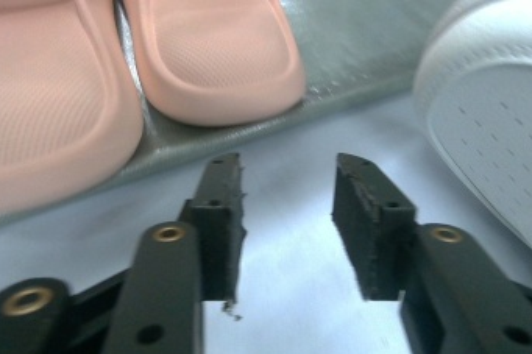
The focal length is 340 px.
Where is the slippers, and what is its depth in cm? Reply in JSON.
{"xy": [209, 64], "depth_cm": 16.2}
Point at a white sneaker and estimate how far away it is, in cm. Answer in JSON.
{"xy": [515, 131], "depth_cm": 11.6}
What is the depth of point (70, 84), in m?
0.139
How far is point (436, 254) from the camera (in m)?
0.068
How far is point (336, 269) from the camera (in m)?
0.148
